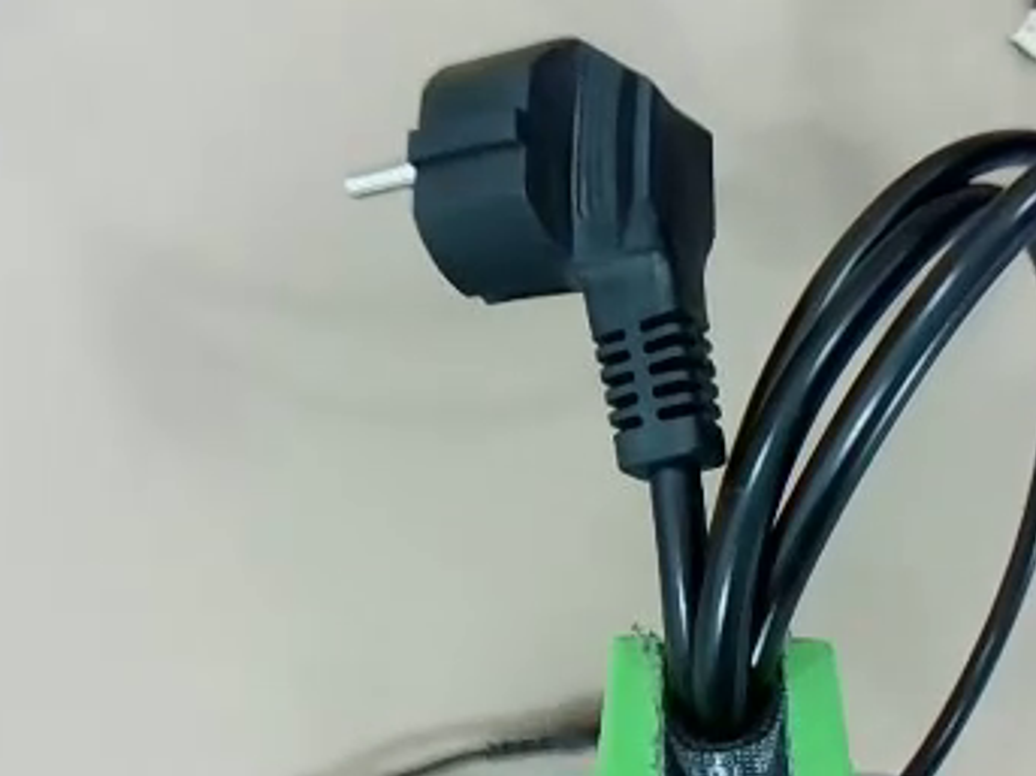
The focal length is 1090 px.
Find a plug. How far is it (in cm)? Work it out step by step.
Position in the image: (554, 176)
Opposite edges: (440, 74), (708, 344)
Size in the image = √((708 − 440)² + (344 − 74)²) = 380 px
True size ≈ 5.0 cm
Depth = focal length × true size / size in the image = 1090 × 5.0 / 380 = 14.3 cm
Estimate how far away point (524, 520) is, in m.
0.314
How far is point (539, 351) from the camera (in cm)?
30.0
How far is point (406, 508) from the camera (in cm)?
30.8
